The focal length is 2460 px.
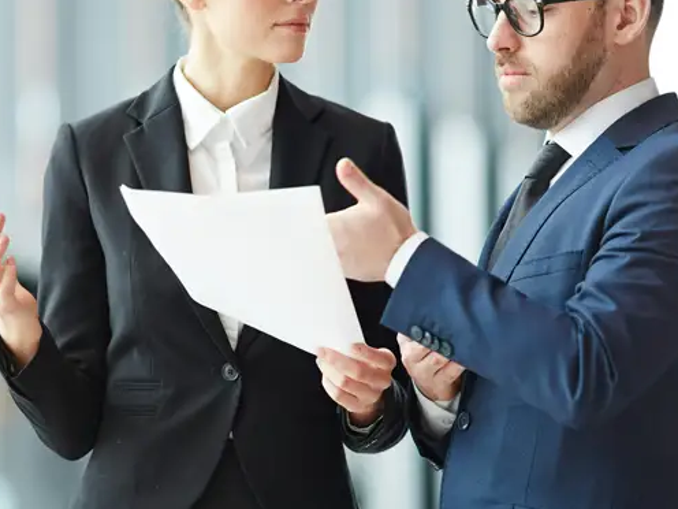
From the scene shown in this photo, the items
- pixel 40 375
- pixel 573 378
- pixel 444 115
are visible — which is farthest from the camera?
pixel 444 115

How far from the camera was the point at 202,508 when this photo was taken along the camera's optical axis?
347cm

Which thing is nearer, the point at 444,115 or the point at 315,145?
the point at 315,145

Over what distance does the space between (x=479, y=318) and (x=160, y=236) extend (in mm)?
489

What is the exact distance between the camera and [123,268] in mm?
3560

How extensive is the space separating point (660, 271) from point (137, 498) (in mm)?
1034

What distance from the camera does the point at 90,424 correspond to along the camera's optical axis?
3.62m

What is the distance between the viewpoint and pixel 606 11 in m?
3.23

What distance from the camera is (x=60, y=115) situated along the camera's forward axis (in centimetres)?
568

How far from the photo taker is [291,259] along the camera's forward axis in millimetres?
2976

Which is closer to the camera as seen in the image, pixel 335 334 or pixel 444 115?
pixel 335 334

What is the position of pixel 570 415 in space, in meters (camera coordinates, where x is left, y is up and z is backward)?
(-0.25, -0.17, -2.68)

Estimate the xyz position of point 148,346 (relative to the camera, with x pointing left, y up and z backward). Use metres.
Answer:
(0.27, -0.13, -3.53)

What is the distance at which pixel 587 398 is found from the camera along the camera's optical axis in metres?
2.65

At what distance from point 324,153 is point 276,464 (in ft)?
1.67

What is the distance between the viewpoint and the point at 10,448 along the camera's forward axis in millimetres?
5575

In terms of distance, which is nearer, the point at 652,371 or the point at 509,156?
the point at 652,371

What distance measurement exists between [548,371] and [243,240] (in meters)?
0.48

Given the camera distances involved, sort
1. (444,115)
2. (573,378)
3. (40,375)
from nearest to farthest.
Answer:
(573,378) → (40,375) → (444,115)

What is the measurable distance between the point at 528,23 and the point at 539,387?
702 mm

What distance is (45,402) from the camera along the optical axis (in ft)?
11.4

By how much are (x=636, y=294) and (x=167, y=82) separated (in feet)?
4.22

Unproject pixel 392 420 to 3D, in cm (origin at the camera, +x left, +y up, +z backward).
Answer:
(-8, -24, -355)
